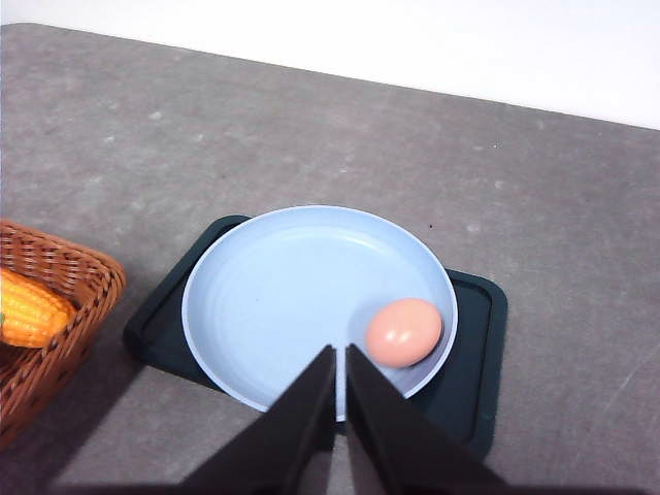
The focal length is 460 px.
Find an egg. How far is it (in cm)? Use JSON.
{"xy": [404, 330], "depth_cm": 31.1}
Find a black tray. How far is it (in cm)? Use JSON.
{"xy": [459, 399], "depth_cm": 31.7}
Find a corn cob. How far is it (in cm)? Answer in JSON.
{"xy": [35, 314], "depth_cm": 30.4}
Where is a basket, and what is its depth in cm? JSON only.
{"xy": [86, 275], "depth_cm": 32.5}
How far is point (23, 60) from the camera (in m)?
0.695
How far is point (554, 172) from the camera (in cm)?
52.4
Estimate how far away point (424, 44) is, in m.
0.627
